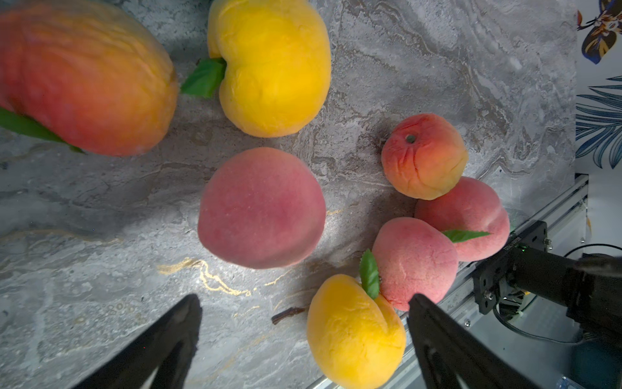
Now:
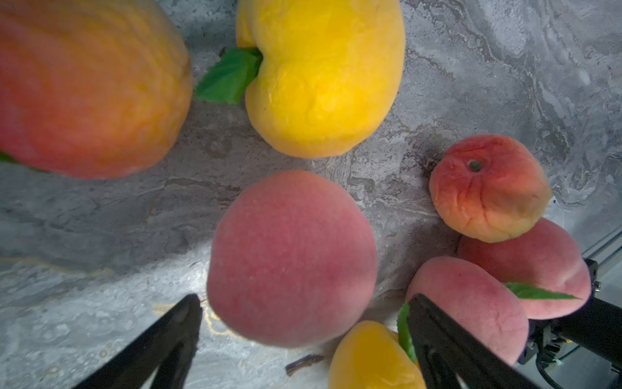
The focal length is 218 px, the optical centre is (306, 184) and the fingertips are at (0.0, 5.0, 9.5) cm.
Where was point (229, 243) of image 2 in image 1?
[211, 195]
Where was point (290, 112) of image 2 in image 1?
[247, 101]
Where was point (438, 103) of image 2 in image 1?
[385, 92]
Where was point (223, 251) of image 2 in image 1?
[207, 201]
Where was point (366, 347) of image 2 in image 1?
[334, 290]
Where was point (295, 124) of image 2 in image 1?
[252, 109]
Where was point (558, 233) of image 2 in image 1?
[480, 187]
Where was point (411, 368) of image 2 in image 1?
[367, 299]
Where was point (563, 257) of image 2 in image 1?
[485, 206]
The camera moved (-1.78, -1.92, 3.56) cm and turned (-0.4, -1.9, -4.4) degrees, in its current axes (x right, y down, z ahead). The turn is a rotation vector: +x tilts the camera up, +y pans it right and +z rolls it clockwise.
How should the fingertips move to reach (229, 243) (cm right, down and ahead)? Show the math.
Match in image 1: (211, 195)
Lens distortion: small
With the camera's turn undone = (211, 195) rotated by (0.4, 1.9, 4.4) degrees = (219, 186)
Shift in y = 186 - 243 = -57 px
Pixels from centre = 186 - 184 = 2 px
Depth = (focal length · move down - pixels from centre · move ahead) / shift = (218 · (-1.92) - 2 · 3.56) / (-57) = (-418.56 - 7.12) / (-57) = -425.68 / (-57) = 7.5 cm
Right of the camera = (x - centre x) · depth / focal length = (229 - 306) · 7.5 / 218 = -2.6 cm
Down from the camera = (y - centre y) · depth / focal length = (243 - 184) · 7.5 / 218 = 2.0 cm
From the fingertips = (right, down, depth) - fingertips = (-2.6, 2.0, 7.5) - (0.0, 5.0, 9.5) = (-2.6, -3.0, -2.0) cm
Would the fingertips close on that exact spot? no
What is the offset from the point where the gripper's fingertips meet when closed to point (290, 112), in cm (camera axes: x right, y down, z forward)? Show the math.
Match in image 1: (247, 101)
Lens distortion: small
With the camera's turn undone = (247, 101) rotated by (0.4, 1.9, 4.4) degrees = (261, 96)
Shift in x = 261 - 290 = -29 px
Pixels from centre = 261 - 306 = -45 px
Depth = (focal length · move right - pixels from centre · move ahead) / shift = (218 · (-1.78) - (-45) · 3.56) / (-29) = (-388.04 - (-160.2)) / (-29) = -227.84 / (-29) = 7.9 cm
Right of the camera ≈ -0.6 cm
Down from the camera ≈ -2.4 cm
From the fingertips = (right, down, depth) - fingertips = (-0.6, -2.4, 7.9) - (0.0, 5.0, 9.5) = (-0.6, -7.4, -1.6) cm
Would the fingertips close on that exact spot? no
